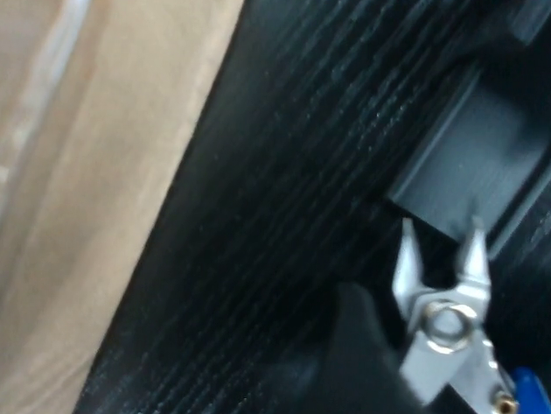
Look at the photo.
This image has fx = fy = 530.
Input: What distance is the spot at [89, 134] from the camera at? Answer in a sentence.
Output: The distance from the camera to the spot at [89, 134] comes out to 11.5 centimeters.
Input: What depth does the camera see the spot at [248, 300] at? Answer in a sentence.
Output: Judging by eye, the spot at [248, 300] is 11.8 centimeters from the camera.
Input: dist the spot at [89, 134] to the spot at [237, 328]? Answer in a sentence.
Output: Taking depth into account, the spot at [89, 134] and the spot at [237, 328] are 5.3 centimeters apart.
